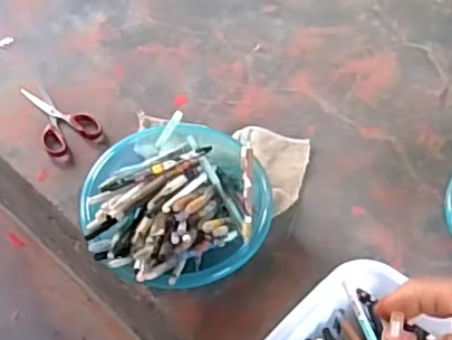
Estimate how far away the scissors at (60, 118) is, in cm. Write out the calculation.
Edges: (27, 89), (58, 161)
Actual size across the line of sight ≈ 11.4 cm
Apparent size = sqrt((58 - 27)^2 + (161 - 89)^2) = 78 px
Focal length ≈ 630 px
Distance = focal length * actual size / apparent size = 630 * 11.4 / 78 = 92.1 cm
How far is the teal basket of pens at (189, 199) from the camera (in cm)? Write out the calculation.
Edges: (78, 202), (273, 202)
Actual size across the line of sight ≈ 23.9 cm
Apparent size = 273 - 78 = 195 px
Distance = focal length * actual size / apparent size = 630 * 23.9 / 195 = 77.2 cm
